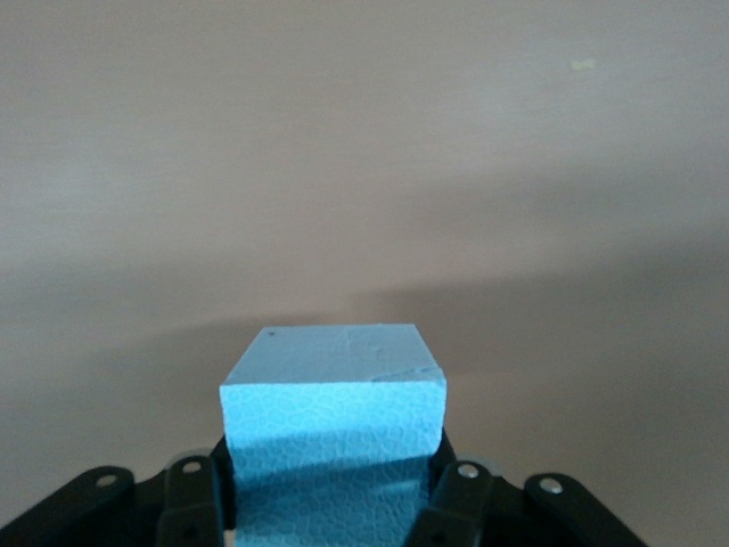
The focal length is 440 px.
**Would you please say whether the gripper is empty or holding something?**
Holding something

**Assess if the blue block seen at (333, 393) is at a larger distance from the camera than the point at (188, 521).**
Yes

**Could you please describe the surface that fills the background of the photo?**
A plain, smooth greyish-beige surface

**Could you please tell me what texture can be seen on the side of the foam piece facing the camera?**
It has a bumpy, cell-like texture typical of foam.

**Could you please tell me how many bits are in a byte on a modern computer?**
Eight bits

